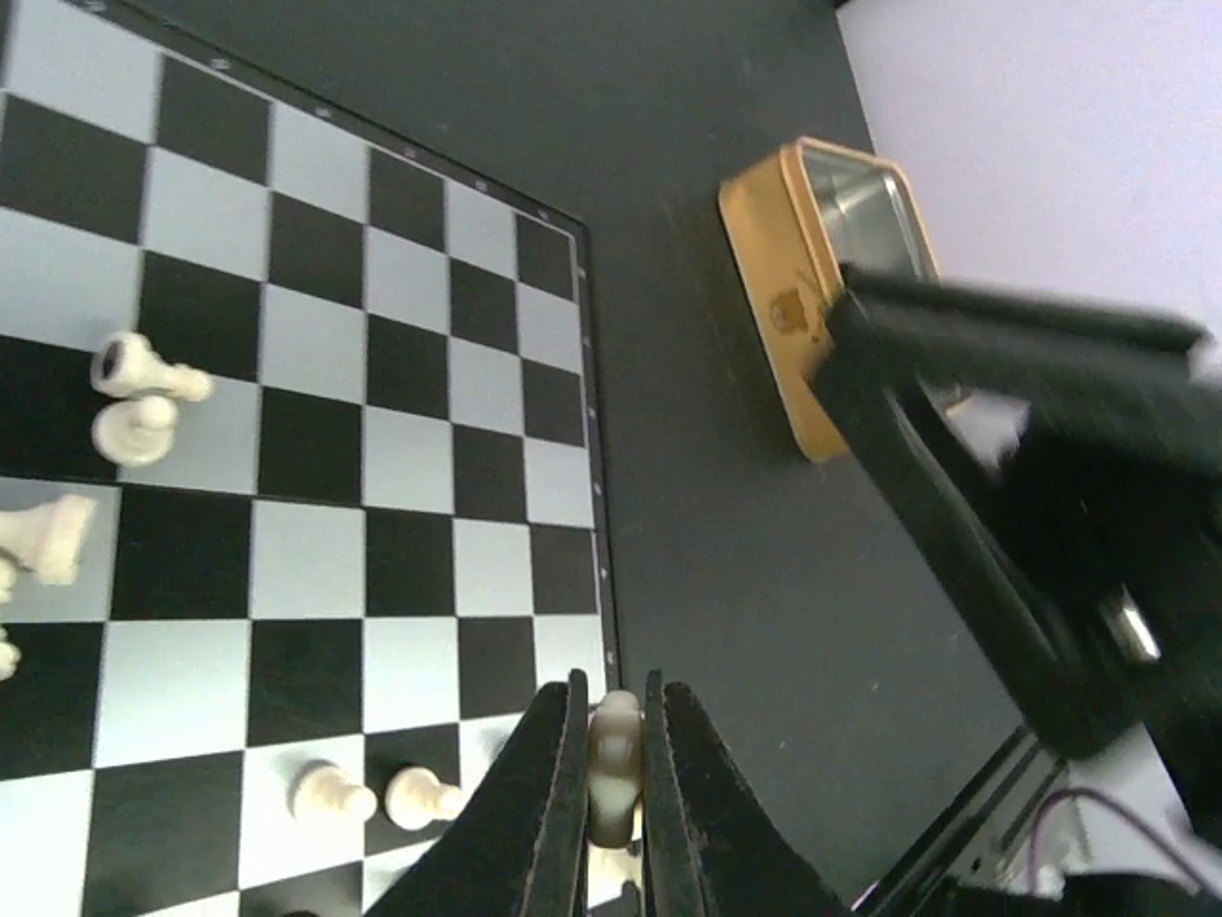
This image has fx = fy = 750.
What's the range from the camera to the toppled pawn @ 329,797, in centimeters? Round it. Around 18 centimeters.
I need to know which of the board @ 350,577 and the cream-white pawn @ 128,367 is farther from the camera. The board.
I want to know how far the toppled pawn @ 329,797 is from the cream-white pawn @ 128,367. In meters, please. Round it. Around 0.11 meters.
